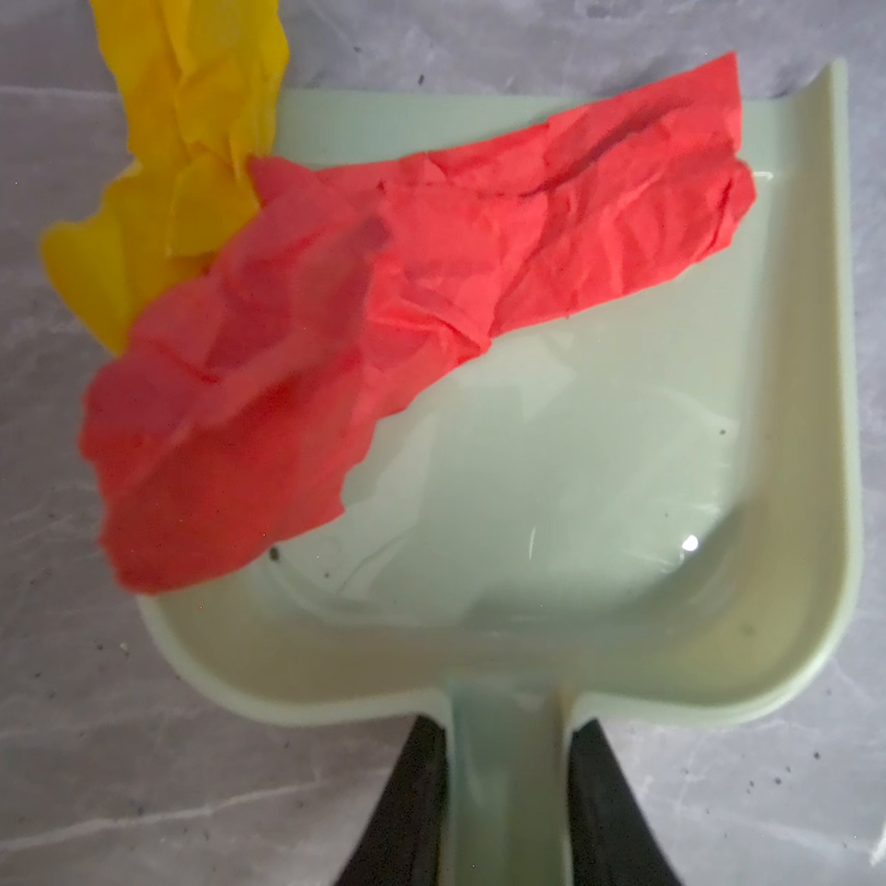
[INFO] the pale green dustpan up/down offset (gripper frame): 2.1 cm up
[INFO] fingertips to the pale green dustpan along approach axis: 2.3 cm
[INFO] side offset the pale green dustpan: 2.0 cm right
